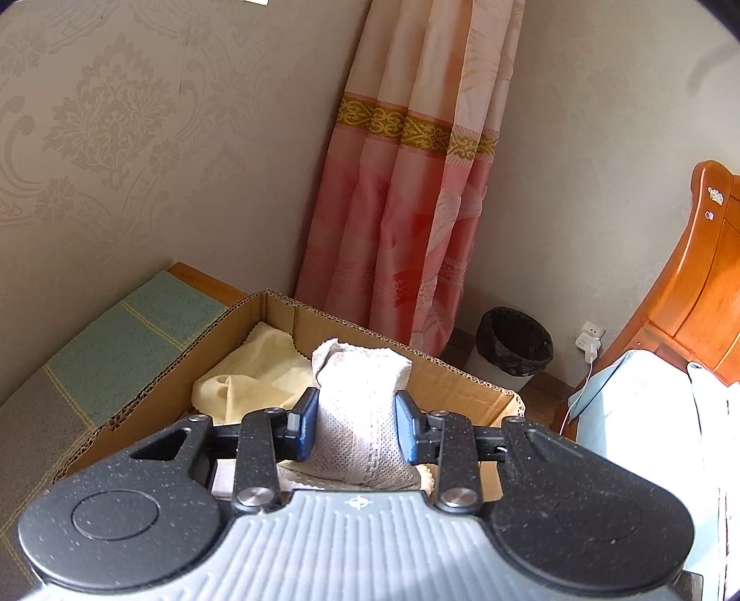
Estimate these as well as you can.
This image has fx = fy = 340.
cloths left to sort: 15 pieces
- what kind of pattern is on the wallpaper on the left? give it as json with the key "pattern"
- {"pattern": "floral damask"}
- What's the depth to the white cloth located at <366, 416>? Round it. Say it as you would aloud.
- twelve centimetres
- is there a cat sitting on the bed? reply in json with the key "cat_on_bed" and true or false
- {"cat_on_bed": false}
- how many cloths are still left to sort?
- There are 15 pieces left to sort.
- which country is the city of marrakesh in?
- morocco
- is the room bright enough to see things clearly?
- Yes, the room is well lit and things are easy to make out.
